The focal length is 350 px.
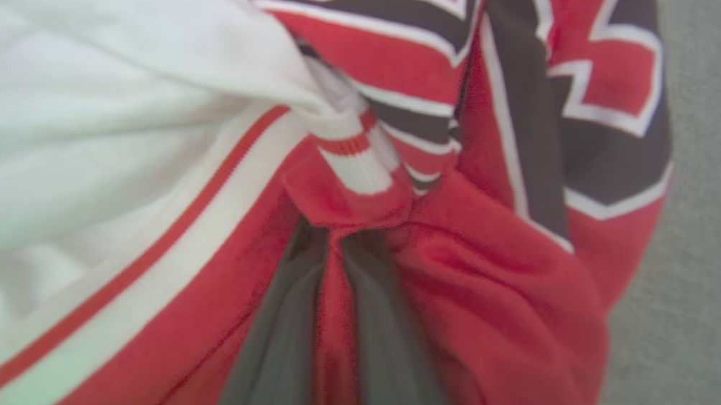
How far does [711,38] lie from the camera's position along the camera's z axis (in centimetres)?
10.8

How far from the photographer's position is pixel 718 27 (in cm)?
10.8

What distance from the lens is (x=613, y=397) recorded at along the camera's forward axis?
9.9 centimetres

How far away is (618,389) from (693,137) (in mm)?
78

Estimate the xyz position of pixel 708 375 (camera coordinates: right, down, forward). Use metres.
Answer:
(0.101, 0.050, 0.101)

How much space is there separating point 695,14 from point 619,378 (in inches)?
4.61

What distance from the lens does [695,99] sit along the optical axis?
105 millimetres

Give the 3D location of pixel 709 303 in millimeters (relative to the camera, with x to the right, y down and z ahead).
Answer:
(102, 30, 102)

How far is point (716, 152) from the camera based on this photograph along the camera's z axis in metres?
0.104

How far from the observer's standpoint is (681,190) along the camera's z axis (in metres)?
0.103

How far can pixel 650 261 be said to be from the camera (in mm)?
101

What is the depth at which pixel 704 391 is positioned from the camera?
0.331ft

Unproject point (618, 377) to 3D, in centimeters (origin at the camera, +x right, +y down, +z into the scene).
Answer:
(7.2, 4.9, 9.9)

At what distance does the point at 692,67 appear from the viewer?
106 millimetres
